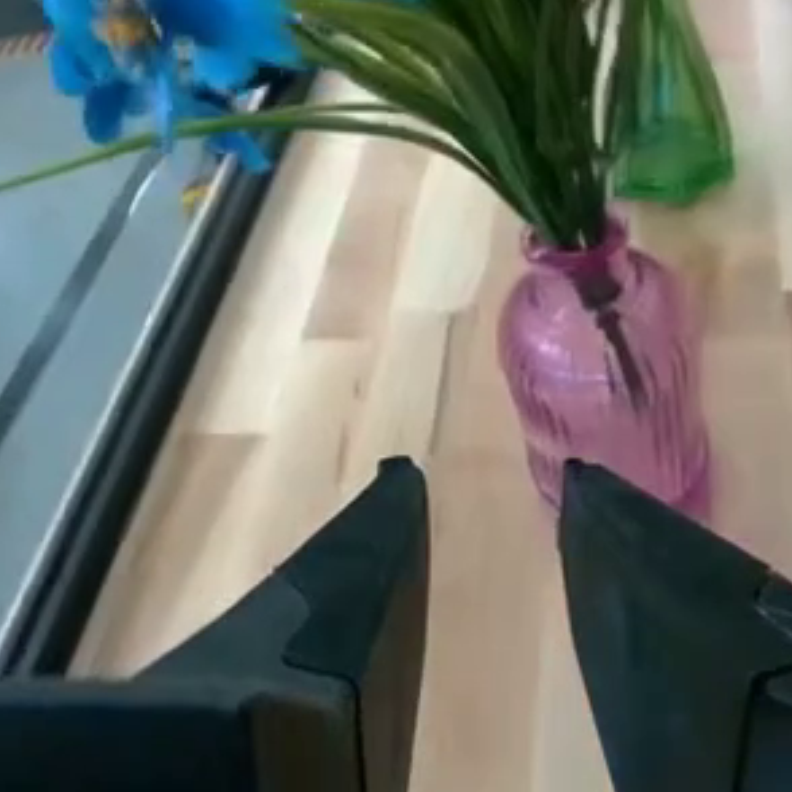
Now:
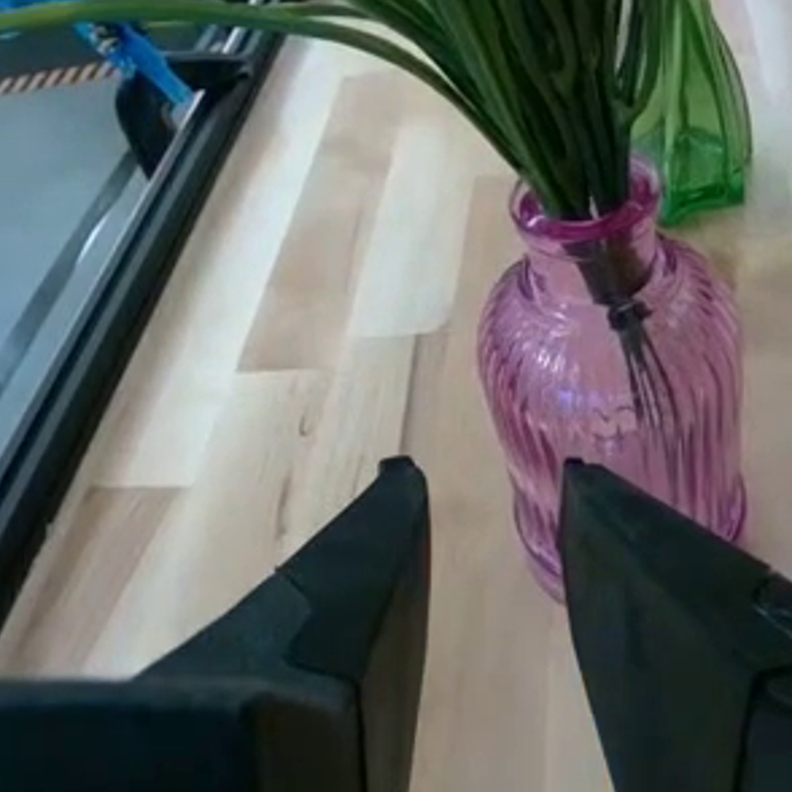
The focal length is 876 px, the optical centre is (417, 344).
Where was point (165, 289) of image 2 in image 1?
[238, 267]
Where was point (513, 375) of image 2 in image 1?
[523, 359]
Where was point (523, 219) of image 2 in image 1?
[530, 251]
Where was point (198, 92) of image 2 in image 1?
[259, 88]
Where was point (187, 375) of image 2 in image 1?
[259, 342]
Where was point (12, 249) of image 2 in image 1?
[66, 200]
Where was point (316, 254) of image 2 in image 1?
[366, 239]
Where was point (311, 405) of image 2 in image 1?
[363, 369]
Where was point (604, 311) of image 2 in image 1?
[592, 315]
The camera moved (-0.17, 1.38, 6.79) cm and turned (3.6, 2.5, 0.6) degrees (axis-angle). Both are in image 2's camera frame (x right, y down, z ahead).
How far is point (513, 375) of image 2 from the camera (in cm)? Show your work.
Same point in image 1: (523, 359)
Lens distortion: small
With the camera's turn undone = (523, 359) rotated by (-3.6, -2.5, -0.6) degrees = (485, 413)
Disparity in y = 413 - 375 = 38 px
Pixels from centre = 413 - 344 = 69 px
Depth = (focal length × move down - pixels from centre × move ahead) / disparity = (876 × 1.38 - 69 × 6.79) / 38 = (1208.88 - 468.51) / 38 = 740.37 / 38 = 19.5 cm
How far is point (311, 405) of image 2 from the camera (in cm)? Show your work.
Same point in image 1: (363, 369)
Lens distortion: small
With the camera's turn undone = (363, 369) rotated by (-3.6, -2.5, -0.6) degrees = (325, 425)
Disparity in y = 425 - 405 = 20 px
Pixels from centre = 425 - 344 = 81 px
Depth = (focal length × move down - pixels from centre × move ahead) / disparity = (876 × 1.38 - 81 × 6.79) / 20 = (1208.88 - 549.99) / 20 = 658.89 / 20 = 32.9 cm
